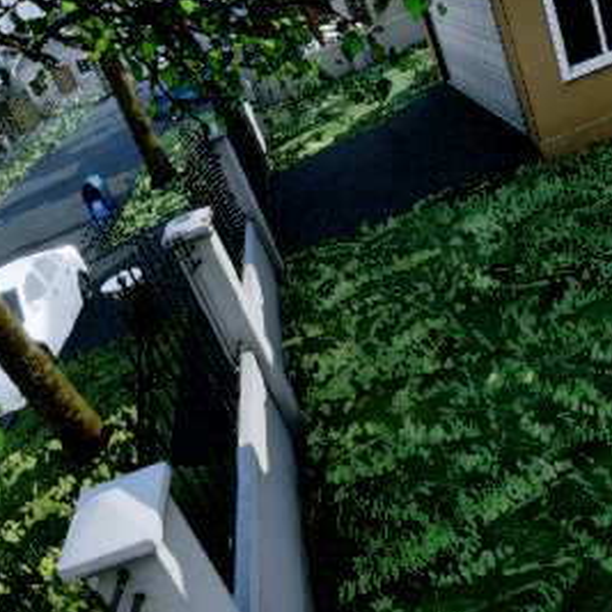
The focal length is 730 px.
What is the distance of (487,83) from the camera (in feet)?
40.0

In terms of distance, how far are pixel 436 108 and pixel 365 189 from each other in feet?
8.77

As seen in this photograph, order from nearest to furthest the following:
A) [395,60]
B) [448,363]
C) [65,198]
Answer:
[395,60]
[448,363]
[65,198]

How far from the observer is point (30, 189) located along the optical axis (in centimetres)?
2760

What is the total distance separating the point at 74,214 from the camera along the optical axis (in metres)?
20.8

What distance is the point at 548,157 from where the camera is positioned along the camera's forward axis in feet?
33.7

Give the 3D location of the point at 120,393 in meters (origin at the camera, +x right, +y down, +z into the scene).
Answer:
(-2.47, 1.12, 9.72)

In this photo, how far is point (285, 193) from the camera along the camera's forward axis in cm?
1434

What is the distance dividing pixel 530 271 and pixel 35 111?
155 feet

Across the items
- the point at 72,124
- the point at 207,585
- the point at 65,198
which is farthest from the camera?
the point at 72,124

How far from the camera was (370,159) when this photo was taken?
13886 millimetres

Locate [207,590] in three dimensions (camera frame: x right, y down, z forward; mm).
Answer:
(-459, 1291, 3439)

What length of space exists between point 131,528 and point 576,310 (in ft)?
17.5

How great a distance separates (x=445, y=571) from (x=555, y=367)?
231 cm

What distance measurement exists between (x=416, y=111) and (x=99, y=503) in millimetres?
12862

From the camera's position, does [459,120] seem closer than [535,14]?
No

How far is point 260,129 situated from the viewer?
61.0 feet

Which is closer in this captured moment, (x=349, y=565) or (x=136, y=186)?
(x=349, y=565)

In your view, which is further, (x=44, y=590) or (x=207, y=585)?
(x=44, y=590)

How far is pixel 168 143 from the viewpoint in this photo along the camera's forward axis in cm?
2466

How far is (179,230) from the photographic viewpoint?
631cm

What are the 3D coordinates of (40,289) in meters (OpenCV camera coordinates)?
(-4.49, -0.31, 12.20)

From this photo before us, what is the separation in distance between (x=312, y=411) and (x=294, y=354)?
1.24 m
